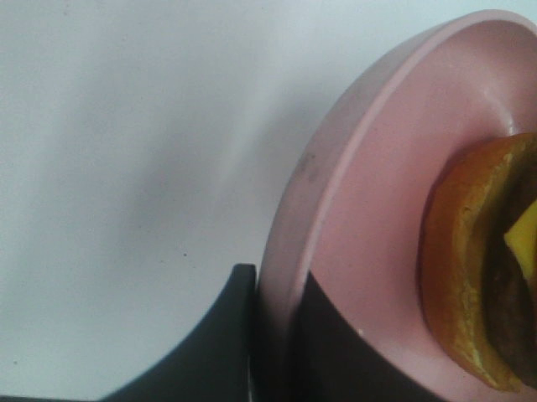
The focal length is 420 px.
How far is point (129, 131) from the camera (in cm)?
20.4
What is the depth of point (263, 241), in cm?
24.6
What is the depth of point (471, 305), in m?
0.141
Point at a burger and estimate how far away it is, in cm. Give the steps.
Position in the image: (482, 268)
Edges: (477, 146), (477, 377)
Apparent span = 377 - 146 = 231 px
True span ≈ 8.3 cm
Depth = focal length · true span / apparent span = 420 · 8.3 / 231 = 15.1 cm
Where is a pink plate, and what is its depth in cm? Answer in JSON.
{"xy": [361, 210], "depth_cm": 14.4}
